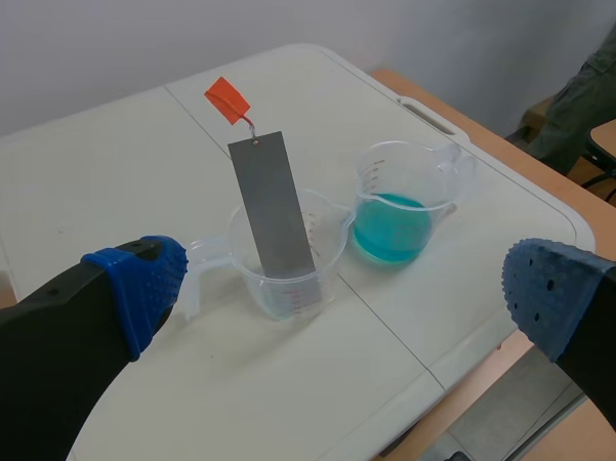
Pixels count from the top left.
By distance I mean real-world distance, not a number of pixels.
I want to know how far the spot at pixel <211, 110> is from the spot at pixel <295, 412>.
~43.2 centimetres
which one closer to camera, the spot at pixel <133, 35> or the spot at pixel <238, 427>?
The spot at pixel <238, 427>
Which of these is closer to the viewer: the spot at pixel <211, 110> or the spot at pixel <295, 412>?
The spot at pixel <295, 412>
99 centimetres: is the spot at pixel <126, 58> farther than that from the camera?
Nope
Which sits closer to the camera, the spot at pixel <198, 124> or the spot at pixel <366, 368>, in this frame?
The spot at pixel <366, 368>
